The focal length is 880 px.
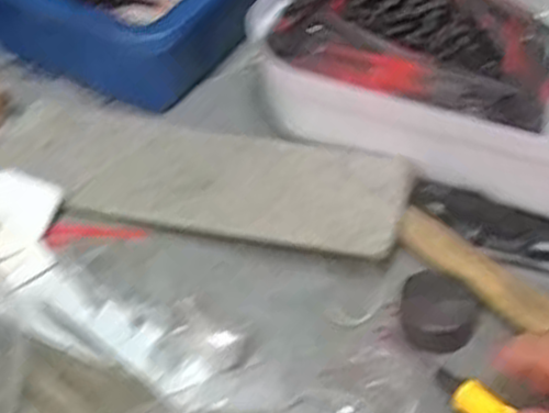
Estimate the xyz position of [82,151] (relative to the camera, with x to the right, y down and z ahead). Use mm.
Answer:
(-118, -35, 548)

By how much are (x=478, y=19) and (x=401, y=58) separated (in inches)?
3.76

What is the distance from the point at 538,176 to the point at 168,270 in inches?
8.02

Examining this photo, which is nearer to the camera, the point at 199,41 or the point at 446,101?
the point at 446,101

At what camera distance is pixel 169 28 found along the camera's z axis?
0.525 metres

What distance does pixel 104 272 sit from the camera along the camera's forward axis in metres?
0.481

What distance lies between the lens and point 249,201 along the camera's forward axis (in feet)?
1.635

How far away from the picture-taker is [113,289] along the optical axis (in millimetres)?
472

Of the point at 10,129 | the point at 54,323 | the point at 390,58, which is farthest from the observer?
the point at 10,129

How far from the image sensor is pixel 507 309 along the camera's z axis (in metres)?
0.440

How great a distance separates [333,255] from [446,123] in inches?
3.60

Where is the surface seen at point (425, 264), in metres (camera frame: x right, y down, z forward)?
(0.081, 0.031, 0.475)

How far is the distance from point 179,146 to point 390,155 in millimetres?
128

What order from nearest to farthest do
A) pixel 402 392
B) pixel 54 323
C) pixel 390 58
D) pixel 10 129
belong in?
pixel 402 392 < pixel 54 323 < pixel 390 58 < pixel 10 129

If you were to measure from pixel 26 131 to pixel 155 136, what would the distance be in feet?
0.285

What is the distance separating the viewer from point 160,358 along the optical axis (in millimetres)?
435

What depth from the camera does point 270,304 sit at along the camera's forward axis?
0.459 m

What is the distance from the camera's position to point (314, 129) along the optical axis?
515mm

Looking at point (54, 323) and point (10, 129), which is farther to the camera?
point (10, 129)

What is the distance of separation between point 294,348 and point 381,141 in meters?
0.129

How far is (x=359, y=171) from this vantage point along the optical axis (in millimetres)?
497

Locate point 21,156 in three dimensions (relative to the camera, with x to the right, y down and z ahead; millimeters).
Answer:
(-158, -32, 555)

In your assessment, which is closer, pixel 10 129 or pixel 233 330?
pixel 233 330
